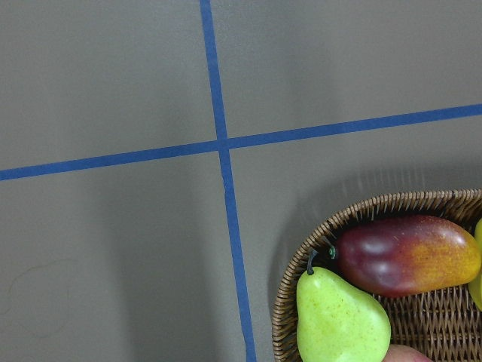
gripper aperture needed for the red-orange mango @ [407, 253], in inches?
I'd put it at 2.4 inches.

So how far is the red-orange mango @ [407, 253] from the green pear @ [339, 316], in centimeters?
Around 7.1 centimeters, point to point.

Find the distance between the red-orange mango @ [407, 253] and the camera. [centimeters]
Looks like 26.7 centimeters.

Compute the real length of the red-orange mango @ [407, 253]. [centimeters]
Approximately 11.0 centimeters.

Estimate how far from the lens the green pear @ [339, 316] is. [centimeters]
Around 26.3 centimeters.

